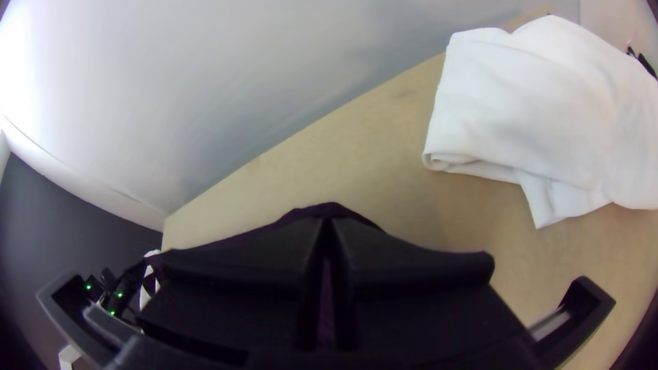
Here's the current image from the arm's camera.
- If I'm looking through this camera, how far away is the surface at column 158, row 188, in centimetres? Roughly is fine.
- 79 centimetres.
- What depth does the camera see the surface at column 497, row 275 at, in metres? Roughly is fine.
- 0.15 metres.
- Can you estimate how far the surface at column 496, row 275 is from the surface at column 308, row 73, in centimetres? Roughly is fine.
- 44 centimetres.
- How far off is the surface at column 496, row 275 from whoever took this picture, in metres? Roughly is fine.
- 0.15 metres.
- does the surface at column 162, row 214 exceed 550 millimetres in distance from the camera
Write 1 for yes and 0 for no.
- 1
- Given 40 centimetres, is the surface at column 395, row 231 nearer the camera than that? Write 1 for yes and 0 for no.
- 1
